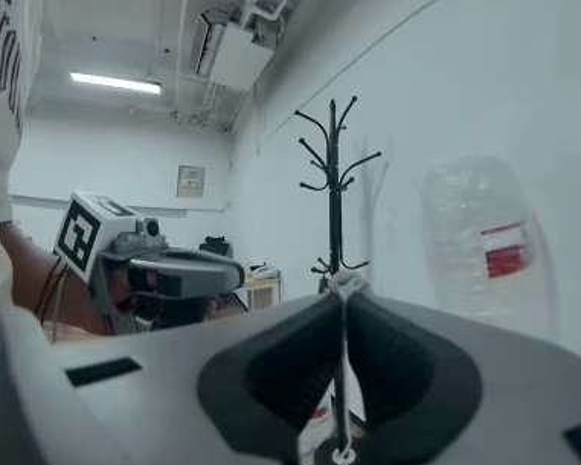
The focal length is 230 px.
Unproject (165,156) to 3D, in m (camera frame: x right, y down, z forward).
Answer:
(-2.276, -1.250, 3.866)

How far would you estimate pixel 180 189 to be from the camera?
4.05 metres

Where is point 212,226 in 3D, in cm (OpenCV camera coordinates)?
(-144.1, -8.5, 434.7)

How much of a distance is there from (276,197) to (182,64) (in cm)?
240.9

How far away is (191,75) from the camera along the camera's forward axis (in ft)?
9.11

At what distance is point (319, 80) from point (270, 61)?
1.50 m

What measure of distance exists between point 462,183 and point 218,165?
4428 mm

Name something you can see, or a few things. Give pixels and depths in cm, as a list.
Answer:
- black coat stand (337, 191): 89.9 cm

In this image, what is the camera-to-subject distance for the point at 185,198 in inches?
160.98

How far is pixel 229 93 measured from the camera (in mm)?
3192

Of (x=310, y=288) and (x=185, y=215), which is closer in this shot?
(x=310, y=288)

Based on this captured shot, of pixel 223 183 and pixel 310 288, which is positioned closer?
pixel 310 288

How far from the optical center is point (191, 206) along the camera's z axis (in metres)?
4.15

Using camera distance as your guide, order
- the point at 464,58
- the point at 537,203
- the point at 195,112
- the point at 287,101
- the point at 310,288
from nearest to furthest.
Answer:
1. the point at 537,203
2. the point at 464,58
3. the point at 310,288
4. the point at 287,101
5. the point at 195,112

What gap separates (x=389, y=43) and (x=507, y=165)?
3.017 ft

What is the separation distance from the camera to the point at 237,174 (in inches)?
146.45

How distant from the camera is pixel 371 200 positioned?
101.2 cm

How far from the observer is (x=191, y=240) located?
165.25 inches
